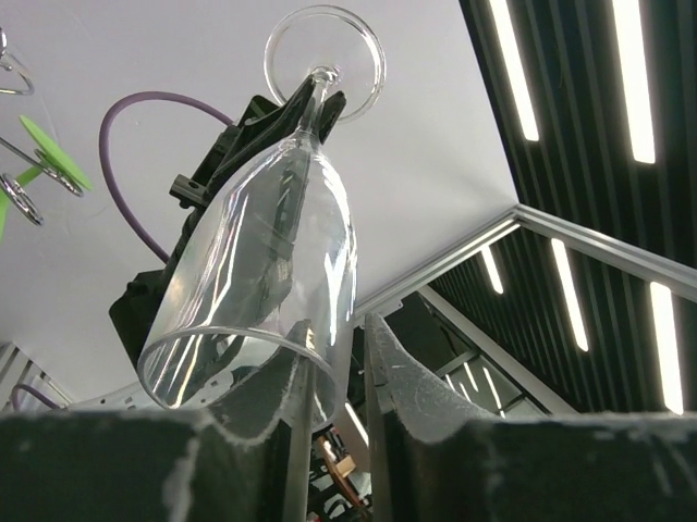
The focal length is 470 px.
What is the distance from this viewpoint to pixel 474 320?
15.859 feet

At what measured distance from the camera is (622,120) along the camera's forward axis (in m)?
2.05

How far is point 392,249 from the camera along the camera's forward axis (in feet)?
3.04

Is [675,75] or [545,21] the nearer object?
[675,75]

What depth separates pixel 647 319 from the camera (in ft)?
8.42

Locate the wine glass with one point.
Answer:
(263, 261)

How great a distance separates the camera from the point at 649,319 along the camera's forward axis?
2553mm

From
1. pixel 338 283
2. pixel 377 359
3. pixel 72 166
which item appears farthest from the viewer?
pixel 72 166

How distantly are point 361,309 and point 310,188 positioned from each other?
0.79 meters

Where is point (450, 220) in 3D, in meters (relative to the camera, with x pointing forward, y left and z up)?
(0.948, -0.205, 0.082)

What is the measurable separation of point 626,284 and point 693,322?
0.40 metres

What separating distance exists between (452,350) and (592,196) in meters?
2.69

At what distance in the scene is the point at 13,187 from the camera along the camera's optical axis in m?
0.28

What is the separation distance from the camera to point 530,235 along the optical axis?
3326 millimetres

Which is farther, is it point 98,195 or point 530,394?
point 530,394

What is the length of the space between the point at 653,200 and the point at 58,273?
7.477 feet

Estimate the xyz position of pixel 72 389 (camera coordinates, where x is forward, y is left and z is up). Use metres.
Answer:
(0.819, 0.483, -0.226)

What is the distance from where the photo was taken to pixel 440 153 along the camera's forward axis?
2.915 ft
